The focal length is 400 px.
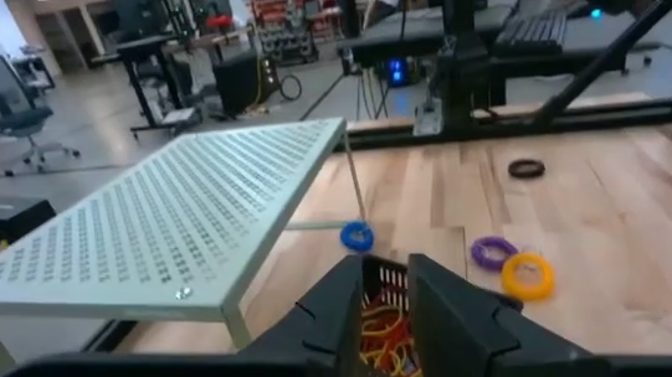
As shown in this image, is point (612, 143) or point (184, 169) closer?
point (184, 169)

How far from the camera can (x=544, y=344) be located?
5.9cm

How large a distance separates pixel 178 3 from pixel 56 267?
193.34 inches

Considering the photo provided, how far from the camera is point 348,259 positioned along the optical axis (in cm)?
10.2

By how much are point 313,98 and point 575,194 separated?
3.996 meters

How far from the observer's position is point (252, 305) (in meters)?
0.445

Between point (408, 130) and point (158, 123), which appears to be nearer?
point (408, 130)

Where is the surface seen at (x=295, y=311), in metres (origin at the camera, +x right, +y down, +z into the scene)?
(-0.007, 0.022, 0.071)

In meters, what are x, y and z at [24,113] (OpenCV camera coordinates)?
(-3.283, -0.791, 4.317)

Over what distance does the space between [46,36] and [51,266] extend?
620.5 cm

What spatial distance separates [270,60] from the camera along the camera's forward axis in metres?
4.749

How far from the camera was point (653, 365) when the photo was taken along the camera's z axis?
0.034 meters

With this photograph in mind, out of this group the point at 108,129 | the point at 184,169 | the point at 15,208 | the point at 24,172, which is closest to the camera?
the point at 184,169

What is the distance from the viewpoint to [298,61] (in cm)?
517.9

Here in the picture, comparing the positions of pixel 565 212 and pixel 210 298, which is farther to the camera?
pixel 565 212

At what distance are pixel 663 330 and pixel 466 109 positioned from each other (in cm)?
48.3

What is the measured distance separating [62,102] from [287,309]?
6.344 m

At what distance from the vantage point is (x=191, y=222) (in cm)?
31.4

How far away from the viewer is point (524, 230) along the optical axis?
46.7cm

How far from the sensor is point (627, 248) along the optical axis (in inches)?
15.92

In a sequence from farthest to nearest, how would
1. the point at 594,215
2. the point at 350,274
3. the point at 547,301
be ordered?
the point at 594,215, the point at 547,301, the point at 350,274

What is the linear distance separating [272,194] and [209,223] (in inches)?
2.17

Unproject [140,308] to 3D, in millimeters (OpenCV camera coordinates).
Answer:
(-112, 69, 231)
